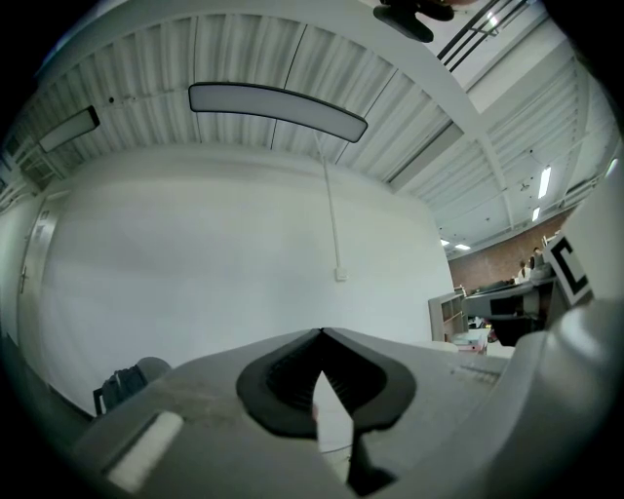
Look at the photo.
ok so the bare white wall @ (194,254) and the spot at pixel (370,207), which one is further away from the camera in this shot
Answer:
spot at pixel (370,207)
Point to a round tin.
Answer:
Not in frame.
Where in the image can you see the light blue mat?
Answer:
Not in the image.
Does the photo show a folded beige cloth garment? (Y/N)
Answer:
N.
